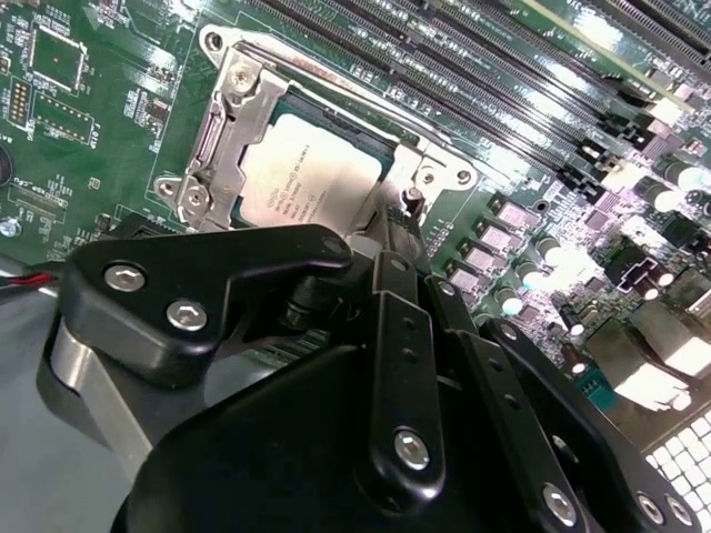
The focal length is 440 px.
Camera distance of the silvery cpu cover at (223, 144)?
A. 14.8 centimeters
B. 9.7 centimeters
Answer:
A. 14.8 centimeters
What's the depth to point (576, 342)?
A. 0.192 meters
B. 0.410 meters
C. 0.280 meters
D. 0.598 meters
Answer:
A. 0.192 meters
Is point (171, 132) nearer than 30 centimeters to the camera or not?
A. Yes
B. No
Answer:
A. Yes
